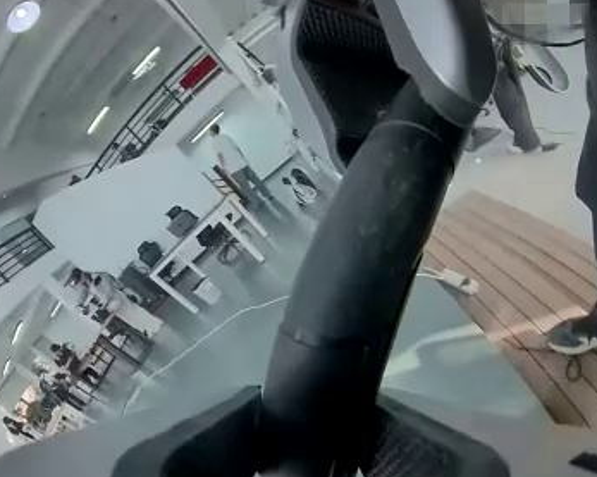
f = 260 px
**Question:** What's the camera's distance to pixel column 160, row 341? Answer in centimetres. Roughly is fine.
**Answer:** approx. 330 cm

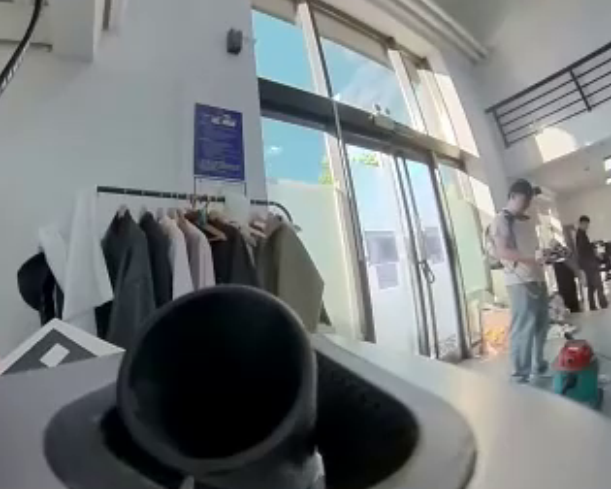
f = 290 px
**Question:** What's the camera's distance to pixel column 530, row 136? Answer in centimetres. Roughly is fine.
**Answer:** approx. 428 cm

